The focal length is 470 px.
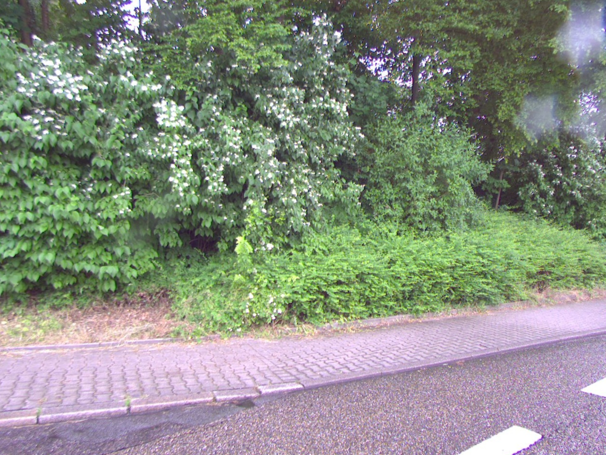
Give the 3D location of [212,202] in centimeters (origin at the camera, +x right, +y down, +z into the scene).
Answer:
(-131, -34, 687)

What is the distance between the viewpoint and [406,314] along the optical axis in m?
8.05

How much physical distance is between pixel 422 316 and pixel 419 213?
1952 millimetres

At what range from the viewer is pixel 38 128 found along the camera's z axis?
571 centimetres

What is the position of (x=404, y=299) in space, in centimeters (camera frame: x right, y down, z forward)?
(179, 122, 835)

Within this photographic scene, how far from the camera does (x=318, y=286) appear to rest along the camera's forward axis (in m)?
7.35

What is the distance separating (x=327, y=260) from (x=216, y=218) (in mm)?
1784

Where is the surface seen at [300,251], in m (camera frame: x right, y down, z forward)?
(-0.04, 0.36, 7.28)

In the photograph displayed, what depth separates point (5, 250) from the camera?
230 inches

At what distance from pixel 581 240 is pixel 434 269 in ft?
19.4

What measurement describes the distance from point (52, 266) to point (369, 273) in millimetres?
4627

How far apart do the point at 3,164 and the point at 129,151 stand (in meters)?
1.52

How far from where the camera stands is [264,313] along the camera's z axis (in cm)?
646

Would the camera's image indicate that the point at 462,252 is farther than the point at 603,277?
No

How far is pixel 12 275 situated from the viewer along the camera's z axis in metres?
5.95

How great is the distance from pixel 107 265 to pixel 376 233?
16.2 ft

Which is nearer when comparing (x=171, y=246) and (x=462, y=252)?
(x=171, y=246)

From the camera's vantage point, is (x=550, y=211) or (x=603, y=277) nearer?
(x=603, y=277)

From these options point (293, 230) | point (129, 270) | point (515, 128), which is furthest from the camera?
point (515, 128)

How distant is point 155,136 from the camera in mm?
6366

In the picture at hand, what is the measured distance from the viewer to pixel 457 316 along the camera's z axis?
828 centimetres

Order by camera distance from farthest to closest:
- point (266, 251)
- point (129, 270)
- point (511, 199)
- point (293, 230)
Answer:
point (511, 199) > point (293, 230) > point (266, 251) > point (129, 270)

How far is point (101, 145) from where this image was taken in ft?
20.4
